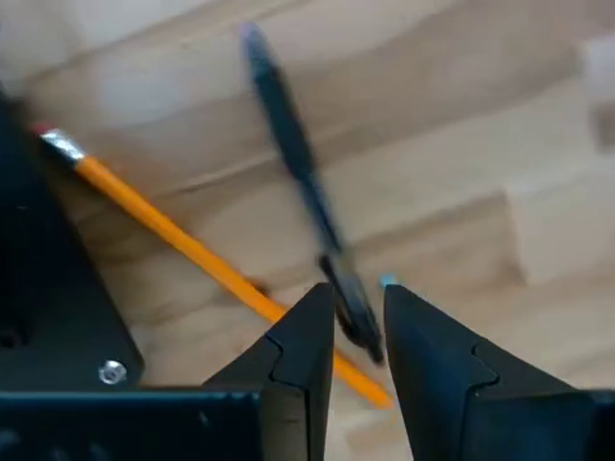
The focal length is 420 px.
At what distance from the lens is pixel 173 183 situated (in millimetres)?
162

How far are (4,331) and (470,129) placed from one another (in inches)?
7.16

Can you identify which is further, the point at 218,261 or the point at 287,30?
the point at 218,261

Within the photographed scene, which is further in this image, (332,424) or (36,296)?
(332,424)

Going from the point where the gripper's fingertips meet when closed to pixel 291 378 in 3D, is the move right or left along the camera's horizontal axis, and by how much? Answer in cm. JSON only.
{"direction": "left", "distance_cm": 1.8}

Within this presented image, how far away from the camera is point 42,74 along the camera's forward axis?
0.500 feet

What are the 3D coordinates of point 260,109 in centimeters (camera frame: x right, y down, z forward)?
(-1.7, -4.5, 15.5)

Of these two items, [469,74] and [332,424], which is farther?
[332,424]

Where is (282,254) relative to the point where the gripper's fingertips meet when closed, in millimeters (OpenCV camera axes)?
(-25, -10, 61)

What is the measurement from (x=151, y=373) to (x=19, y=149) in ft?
0.340

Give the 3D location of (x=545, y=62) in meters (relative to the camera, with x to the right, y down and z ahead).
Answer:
(0.088, -0.062, 0.148)

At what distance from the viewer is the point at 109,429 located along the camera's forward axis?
0.117 feet

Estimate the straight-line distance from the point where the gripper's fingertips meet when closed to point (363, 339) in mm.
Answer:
75

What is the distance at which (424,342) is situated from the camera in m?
0.079

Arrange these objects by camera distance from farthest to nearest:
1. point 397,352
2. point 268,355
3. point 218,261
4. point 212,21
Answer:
1. point 218,261
2. point 212,21
3. point 397,352
4. point 268,355

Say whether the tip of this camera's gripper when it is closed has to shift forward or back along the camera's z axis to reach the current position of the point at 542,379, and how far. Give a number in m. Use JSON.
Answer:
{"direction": "back", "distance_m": 0.048}

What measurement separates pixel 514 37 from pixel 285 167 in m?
0.096

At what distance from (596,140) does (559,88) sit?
26 mm

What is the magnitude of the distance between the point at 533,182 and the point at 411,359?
110mm

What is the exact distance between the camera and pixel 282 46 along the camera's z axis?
149mm

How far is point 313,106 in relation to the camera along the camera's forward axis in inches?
6.06

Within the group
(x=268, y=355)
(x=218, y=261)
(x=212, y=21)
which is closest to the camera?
(x=268, y=355)

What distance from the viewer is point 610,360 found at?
181 millimetres

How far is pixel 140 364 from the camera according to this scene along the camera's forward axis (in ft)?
0.525

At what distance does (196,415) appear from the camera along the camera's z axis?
35mm

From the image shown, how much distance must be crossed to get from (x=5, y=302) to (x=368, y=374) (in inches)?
5.58

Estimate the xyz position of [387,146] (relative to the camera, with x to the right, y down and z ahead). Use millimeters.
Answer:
(31, -32, 157)
